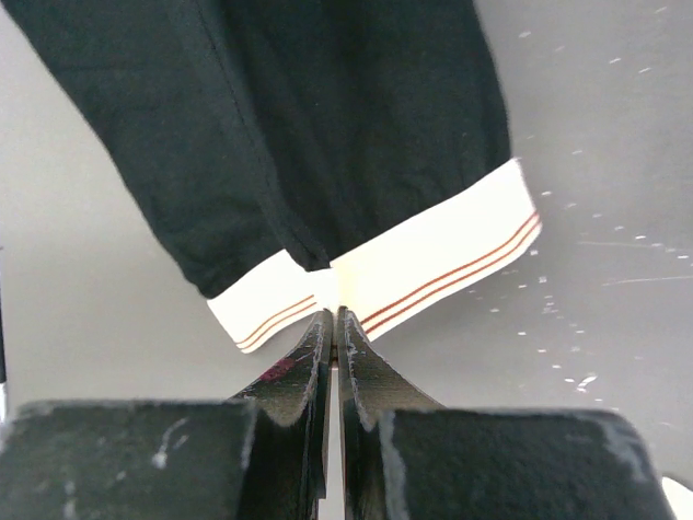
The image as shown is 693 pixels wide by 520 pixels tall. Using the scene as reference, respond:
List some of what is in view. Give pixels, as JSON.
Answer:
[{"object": "cream band", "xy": [435, 266]}]

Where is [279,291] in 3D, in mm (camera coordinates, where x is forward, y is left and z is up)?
(204, 32, -15)

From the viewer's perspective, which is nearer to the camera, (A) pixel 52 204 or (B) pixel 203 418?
(B) pixel 203 418

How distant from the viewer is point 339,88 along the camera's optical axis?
0.204 metres

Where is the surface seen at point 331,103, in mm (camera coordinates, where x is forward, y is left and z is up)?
(203, 7, 74)

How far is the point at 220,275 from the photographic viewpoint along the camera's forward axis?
0.207 meters

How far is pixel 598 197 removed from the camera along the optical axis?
22.2cm

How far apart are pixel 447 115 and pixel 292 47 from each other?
7.9cm

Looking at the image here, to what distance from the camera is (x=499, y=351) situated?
0.232 m

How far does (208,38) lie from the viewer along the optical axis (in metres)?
0.186

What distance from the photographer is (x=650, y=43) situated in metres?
0.211

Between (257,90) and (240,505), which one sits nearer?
(240,505)

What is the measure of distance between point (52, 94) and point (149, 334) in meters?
0.122

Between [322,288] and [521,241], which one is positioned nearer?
[322,288]

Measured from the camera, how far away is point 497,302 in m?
0.227

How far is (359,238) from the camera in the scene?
0.206 metres

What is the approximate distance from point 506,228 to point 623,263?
73mm

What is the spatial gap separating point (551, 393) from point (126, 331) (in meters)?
0.231
